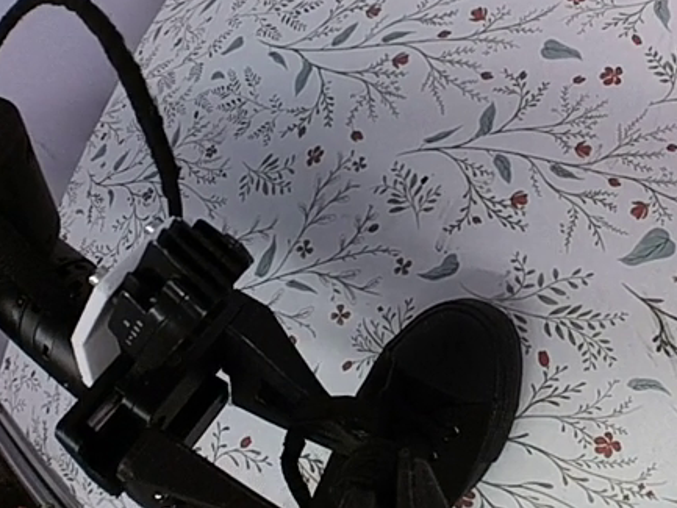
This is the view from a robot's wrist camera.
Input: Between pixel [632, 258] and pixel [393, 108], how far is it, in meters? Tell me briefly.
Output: It comes to 0.214 meters.
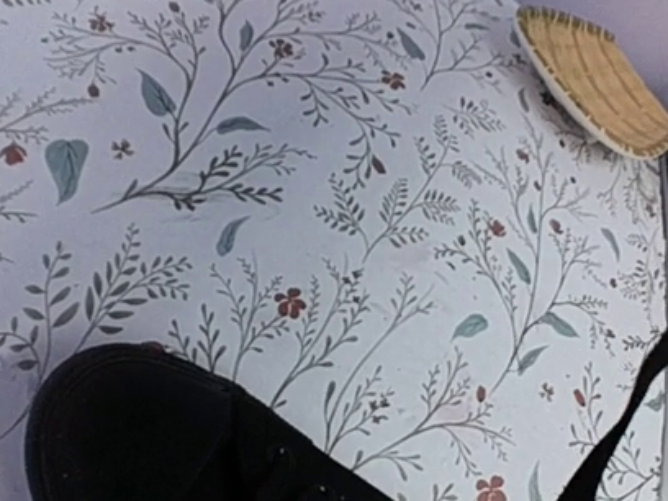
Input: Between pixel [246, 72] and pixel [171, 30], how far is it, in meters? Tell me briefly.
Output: It comes to 0.050 meters.
